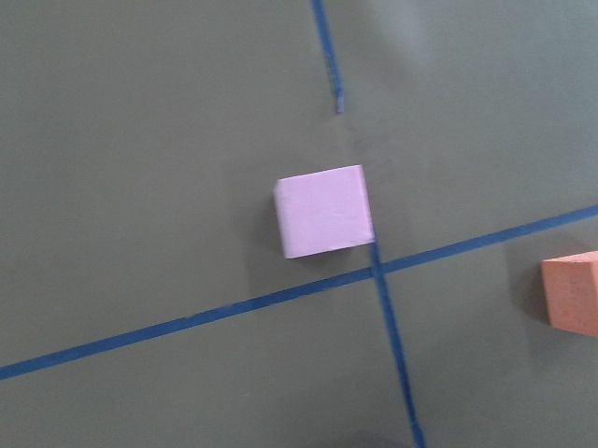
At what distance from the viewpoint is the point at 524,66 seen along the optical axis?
41.4cm

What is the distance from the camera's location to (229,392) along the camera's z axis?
0.361 meters

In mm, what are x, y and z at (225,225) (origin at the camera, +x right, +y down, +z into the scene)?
(-63, 0, 371)

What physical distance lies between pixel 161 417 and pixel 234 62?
1.011 ft

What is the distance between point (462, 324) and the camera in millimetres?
388

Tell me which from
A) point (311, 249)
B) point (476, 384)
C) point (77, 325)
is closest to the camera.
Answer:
point (311, 249)

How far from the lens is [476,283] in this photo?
393 millimetres

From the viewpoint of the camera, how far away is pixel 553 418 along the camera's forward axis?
391mm

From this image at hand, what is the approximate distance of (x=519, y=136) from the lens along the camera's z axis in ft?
1.340

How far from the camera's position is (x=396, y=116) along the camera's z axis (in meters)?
0.396

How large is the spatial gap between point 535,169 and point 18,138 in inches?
18.04

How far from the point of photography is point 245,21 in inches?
15.19

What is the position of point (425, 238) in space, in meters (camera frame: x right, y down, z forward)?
(0.114, 0.011, 0.391)

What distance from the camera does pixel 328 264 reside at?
1.243ft

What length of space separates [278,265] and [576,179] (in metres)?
0.295

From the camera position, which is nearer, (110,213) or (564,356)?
(110,213)

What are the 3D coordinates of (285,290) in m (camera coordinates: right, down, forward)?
(-0.012, 0.056, 0.373)

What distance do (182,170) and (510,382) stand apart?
1.135 feet

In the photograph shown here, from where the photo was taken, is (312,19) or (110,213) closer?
(110,213)

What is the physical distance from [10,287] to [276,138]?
0.249 m

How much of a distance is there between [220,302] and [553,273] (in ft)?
0.967

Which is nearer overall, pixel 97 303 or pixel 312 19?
pixel 97 303

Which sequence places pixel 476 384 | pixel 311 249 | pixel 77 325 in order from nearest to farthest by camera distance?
pixel 311 249
pixel 77 325
pixel 476 384
